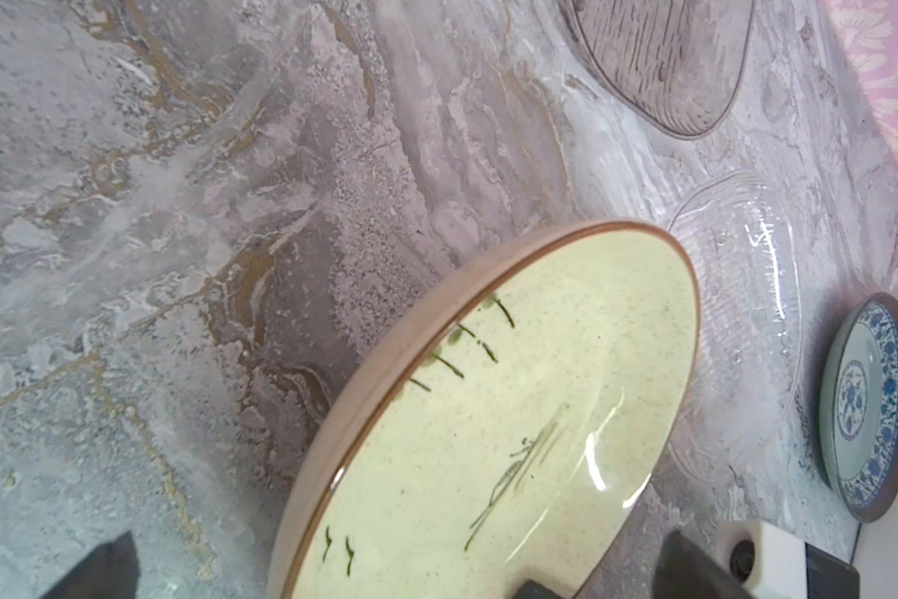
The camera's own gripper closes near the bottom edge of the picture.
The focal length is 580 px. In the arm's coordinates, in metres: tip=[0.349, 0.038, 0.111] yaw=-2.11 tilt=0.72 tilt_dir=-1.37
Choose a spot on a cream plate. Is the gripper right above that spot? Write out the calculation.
Cream plate: at (496, 431)
Going straight down, the gripper lands at: (303, 496)
Offset right in the picture ≈ 0.097 m
Offset up in the picture ≈ -0.016 m, after correcting for the viewing angle (in raw pixels, the point is above the landing spot)
Picture right, in the arm's axes = (cos(yaw), sin(yaw)) = (cos(-2.11), sin(-2.11)) = (-0.513, -0.858)
Picture up, in the arm's axes = (-sin(yaw), cos(yaw)) = (0.858, -0.513)
Move = offset right × picture right + offset up × picture up = 0.097 × (-0.513, -0.858) + (-0.016) × (0.858, -0.513) = (-0.063, -0.075) m
Target = tip + move = (0.349, 0.038) + (-0.063, -0.075) = (0.286, -0.037) m
Length of the move = √((-0.063)² + (-0.075)²) = 0.098 m
Lined up (within 0.02 m)? 0.098 ≥ 0.02, so no
